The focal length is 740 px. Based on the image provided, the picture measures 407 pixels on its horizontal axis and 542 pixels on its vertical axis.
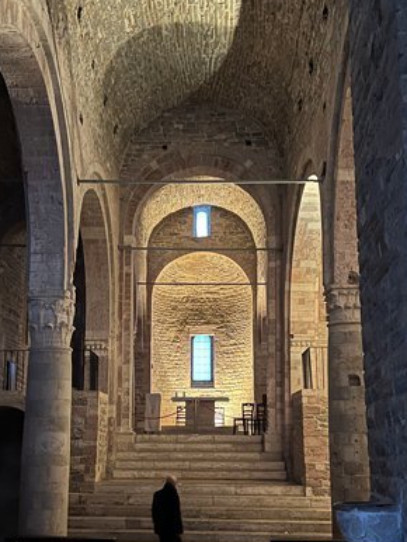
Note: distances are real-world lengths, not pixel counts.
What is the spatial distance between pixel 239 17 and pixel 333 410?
7.61 metres

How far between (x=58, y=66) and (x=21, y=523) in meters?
6.53

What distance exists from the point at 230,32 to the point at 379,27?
10358 millimetres

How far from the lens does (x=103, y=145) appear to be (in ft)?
48.9

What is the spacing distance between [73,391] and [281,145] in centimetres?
734

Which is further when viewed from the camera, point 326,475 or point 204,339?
point 204,339

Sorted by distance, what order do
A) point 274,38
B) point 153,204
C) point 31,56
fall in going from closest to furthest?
1. point 31,56
2. point 274,38
3. point 153,204

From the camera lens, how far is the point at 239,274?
2602 centimetres

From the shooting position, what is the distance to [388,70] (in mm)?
4624

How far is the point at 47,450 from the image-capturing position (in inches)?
421

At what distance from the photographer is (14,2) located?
8280mm

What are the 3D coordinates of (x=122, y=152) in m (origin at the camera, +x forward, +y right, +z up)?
(17.50, -1.91, 2.79)

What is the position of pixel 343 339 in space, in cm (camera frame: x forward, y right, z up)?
(1116, 209, -103)

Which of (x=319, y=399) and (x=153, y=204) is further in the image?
(x=153, y=204)

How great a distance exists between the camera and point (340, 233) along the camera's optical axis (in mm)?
11095

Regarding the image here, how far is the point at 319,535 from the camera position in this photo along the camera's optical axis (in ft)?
42.0

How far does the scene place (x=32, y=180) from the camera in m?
10.9

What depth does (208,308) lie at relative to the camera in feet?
86.9

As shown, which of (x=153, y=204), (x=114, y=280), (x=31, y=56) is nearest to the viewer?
(x=31, y=56)

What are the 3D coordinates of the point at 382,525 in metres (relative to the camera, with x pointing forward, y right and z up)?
(4.26, 1.03, -1.47)

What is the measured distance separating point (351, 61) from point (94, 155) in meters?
8.53

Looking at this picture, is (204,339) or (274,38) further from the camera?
(204,339)

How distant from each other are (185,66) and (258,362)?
31.2 feet
